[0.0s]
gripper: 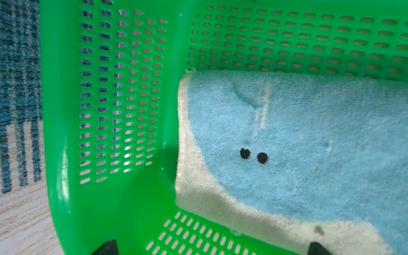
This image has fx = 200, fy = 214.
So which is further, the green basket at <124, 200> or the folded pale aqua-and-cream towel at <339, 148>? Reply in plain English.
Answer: Of the pair the green basket at <124, 200> and the folded pale aqua-and-cream towel at <339, 148>, the one farther out is the green basket.
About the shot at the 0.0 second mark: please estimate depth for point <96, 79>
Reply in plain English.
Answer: Along the camera's viewing axis, point <96, 79> is 0.148 metres out.
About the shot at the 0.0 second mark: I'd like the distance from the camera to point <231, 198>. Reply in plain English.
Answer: The distance between the lens and point <231, 198> is 0.170 metres.
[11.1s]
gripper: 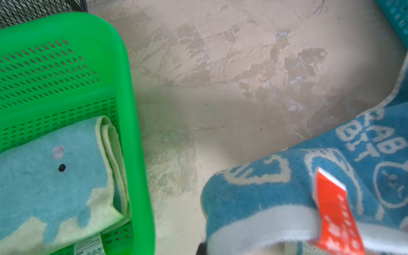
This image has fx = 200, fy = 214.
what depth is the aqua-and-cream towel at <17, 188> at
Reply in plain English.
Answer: The photo places the aqua-and-cream towel at <17, 188> at a depth of 0.241 metres.
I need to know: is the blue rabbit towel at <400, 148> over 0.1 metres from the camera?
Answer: yes
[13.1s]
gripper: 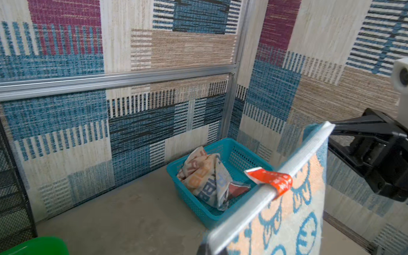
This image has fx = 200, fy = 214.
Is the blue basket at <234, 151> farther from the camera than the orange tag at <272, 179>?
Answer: yes
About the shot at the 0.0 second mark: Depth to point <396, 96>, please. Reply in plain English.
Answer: Looking through the camera, point <396, 96> is about 0.108 metres away.
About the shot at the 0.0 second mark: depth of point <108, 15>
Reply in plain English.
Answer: By my estimate, point <108, 15> is 0.141 metres from the camera.
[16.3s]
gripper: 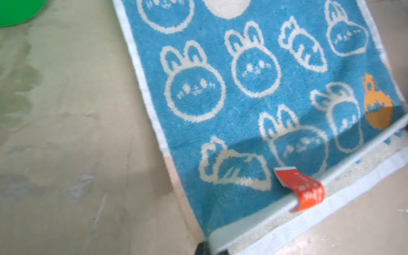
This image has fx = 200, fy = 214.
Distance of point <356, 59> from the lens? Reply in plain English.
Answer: Point <356, 59> lies at roughly 0.197 metres from the camera.
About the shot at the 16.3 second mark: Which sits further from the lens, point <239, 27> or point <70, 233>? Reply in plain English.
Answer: Checking point <70, 233> against point <239, 27>, the farther from the camera turns out to be point <239, 27>.
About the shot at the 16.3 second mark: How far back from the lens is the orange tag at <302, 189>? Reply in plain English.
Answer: The photo places the orange tag at <302, 189> at a depth of 0.143 metres.
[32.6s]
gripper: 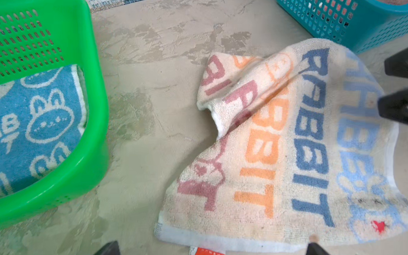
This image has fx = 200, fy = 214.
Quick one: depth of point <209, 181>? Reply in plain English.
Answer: Point <209, 181> lies at roughly 0.220 metres from the camera.
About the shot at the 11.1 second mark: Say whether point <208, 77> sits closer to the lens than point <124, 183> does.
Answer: no
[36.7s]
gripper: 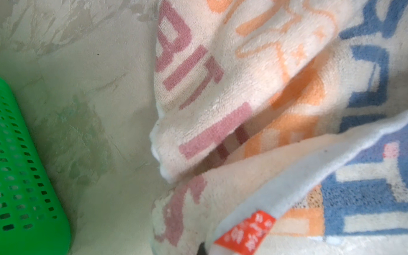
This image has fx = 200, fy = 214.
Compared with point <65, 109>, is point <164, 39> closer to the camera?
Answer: yes
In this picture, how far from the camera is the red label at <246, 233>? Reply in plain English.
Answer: The red label at <246, 233> appears at a camera distance of 0.077 metres.
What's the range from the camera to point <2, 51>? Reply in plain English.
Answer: Looking through the camera, point <2, 51> is about 0.225 metres away.
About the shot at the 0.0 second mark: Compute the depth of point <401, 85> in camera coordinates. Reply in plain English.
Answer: The distance between the lens and point <401, 85> is 0.109 metres.
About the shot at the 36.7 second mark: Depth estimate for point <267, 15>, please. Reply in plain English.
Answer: In camera coordinates, point <267, 15> has a depth of 0.119 metres.
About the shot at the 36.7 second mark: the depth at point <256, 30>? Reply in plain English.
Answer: The camera's distance to point <256, 30> comes out to 0.114 metres.
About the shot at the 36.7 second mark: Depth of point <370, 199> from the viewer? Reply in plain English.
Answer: The distance from the camera to point <370, 199> is 0.113 metres.
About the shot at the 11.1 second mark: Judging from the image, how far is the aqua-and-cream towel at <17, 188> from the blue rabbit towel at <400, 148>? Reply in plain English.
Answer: The estimated distance from the blue rabbit towel at <400, 148> to the aqua-and-cream towel at <17, 188> is 0.426 metres.
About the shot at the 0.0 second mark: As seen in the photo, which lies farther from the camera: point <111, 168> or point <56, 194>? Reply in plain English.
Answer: Between point <111, 168> and point <56, 194>, the more distant from the lens is point <111, 168>.
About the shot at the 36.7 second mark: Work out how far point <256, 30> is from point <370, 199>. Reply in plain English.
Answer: Straight-line distance, point <256, 30> to point <370, 199>: 0.115 metres.
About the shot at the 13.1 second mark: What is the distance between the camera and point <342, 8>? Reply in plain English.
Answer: The depth of point <342, 8> is 0.568 metres.
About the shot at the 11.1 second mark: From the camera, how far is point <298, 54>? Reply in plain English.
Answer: The z-distance from the camera to point <298, 54> is 0.267 metres.
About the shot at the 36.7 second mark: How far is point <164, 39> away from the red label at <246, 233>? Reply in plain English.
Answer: From point <164, 39> to the red label at <246, 233> it is 0.136 metres.
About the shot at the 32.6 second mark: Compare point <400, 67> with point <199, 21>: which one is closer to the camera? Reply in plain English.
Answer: Comparing how far point <400, 67> and point <199, 21> are from the camera, the nearer is point <400, 67>.
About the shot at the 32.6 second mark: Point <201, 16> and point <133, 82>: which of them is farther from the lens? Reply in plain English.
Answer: Between point <201, 16> and point <133, 82>, the object deeper in the scene is point <201, 16>.
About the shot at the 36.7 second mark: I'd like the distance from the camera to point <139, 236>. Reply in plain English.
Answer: The photo places point <139, 236> at a depth of 0.176 metres.
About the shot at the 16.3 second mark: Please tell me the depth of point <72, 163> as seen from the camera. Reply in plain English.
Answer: Point <72, 163> lies at roughly 0.144 metres from the camera.
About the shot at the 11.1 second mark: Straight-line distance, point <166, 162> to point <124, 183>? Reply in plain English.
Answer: The vector from point <166, 162> to point <124, 183> has a length of 0.052 metres.
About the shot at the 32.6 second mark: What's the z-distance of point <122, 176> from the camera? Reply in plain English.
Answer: Measured from the camera, point <122, 176> is 0.239 metres away.
